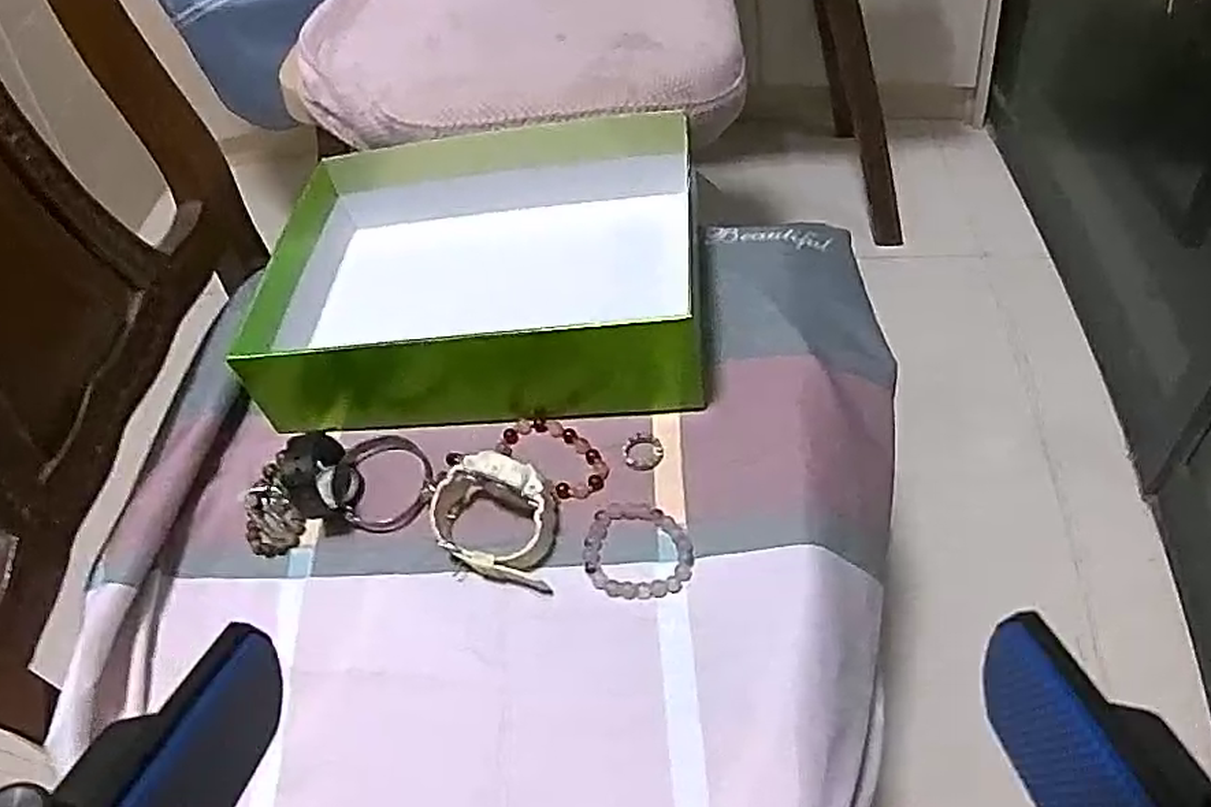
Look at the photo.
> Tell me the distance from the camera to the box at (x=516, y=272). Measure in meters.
0.576
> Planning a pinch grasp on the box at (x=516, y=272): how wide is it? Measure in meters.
0.292
